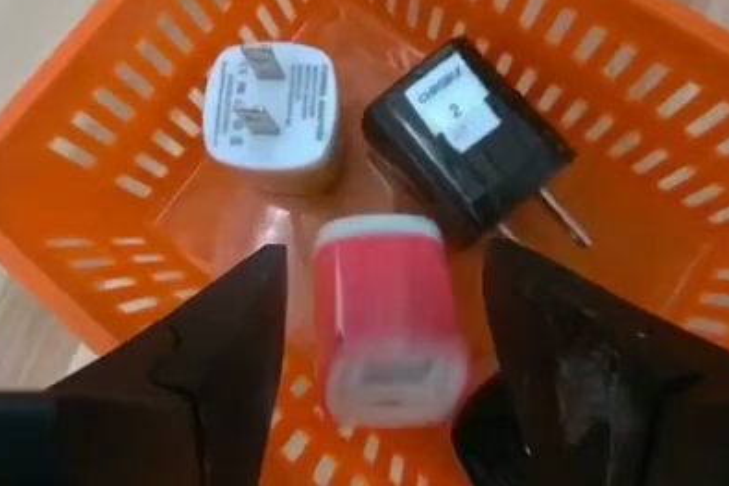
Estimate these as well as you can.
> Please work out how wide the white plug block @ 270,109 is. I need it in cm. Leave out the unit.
3.2
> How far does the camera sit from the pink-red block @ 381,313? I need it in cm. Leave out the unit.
11.3
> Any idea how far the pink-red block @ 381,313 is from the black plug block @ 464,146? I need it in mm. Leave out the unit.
43
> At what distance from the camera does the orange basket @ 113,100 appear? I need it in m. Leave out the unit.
0.135
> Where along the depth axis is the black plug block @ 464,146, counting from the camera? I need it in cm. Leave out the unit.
13.4
